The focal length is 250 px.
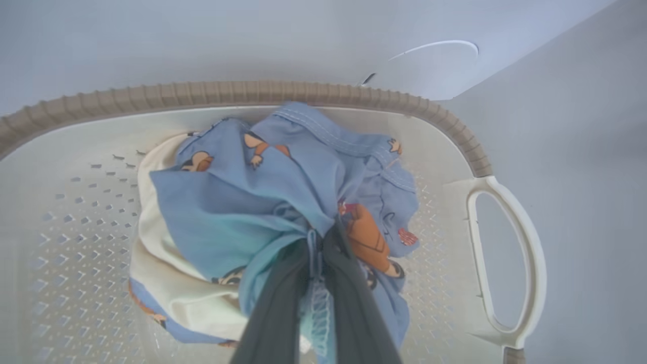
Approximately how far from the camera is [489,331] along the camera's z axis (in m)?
0.17

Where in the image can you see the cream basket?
[201,96]

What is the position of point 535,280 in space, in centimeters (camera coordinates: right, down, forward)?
(12.9, 5.3, 14.6)

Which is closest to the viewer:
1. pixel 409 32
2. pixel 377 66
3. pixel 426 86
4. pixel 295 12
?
pixel 295 12

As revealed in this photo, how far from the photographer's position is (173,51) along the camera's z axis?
0.415 feet

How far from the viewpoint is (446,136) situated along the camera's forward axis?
0.17 meters

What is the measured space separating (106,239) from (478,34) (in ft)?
1.02

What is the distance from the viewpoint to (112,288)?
6.97 inches

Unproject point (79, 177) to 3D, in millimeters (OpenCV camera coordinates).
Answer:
(-136, -10, 130)

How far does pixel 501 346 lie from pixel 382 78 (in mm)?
222

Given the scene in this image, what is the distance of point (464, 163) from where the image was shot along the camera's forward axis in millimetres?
170

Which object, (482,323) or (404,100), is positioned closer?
(404,100)

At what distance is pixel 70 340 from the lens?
0.454ft

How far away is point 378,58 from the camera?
182 millimetres

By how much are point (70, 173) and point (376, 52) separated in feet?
0.66

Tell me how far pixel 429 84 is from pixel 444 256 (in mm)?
171

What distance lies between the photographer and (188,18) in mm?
110

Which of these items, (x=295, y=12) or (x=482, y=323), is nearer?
(x=295, y=12)
